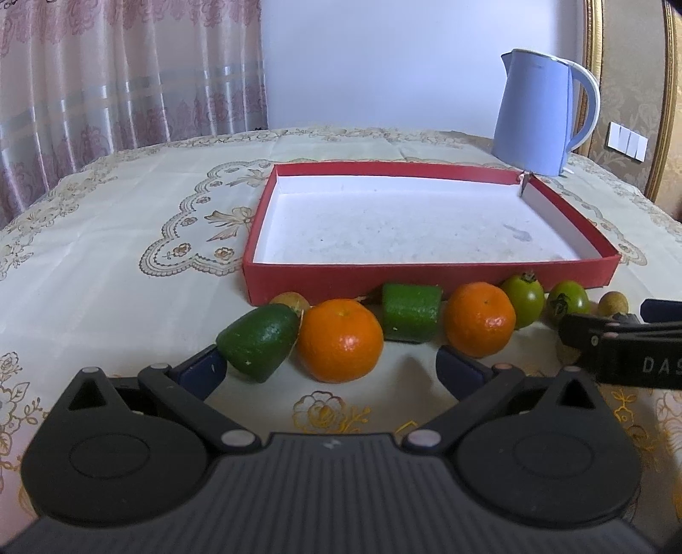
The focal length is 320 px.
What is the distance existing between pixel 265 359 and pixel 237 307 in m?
0.076

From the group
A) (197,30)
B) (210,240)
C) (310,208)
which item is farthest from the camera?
(197,30)

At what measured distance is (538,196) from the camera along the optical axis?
1.051 feet

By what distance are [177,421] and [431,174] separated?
0.346m

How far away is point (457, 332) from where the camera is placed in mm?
160

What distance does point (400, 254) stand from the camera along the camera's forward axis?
0.813 feet

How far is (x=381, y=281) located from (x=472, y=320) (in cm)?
5.8

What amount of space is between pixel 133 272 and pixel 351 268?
0.605ft

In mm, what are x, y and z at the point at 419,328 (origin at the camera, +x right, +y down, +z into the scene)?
(47, 31, 167)

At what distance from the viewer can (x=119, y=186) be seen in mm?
399

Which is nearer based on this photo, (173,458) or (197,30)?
(173,458)

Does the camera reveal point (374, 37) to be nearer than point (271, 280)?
No

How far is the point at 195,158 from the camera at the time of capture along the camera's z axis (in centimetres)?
48.0

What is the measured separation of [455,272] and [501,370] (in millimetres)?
104

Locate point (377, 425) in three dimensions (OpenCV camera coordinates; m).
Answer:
(0.021, 0.072, 0.135)

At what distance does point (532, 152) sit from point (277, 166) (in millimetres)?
445

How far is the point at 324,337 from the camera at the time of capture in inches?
5.72

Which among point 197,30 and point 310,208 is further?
point 197,30

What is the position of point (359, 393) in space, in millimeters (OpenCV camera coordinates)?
(14, 62, 150)

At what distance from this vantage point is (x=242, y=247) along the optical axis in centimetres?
25.7

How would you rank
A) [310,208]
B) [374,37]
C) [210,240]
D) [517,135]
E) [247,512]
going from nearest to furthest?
[247,512] → [210,240] → [310,208] → [517,135] → [374,37]

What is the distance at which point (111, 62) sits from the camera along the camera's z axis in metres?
0.579

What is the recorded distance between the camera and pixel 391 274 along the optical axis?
18.2cm
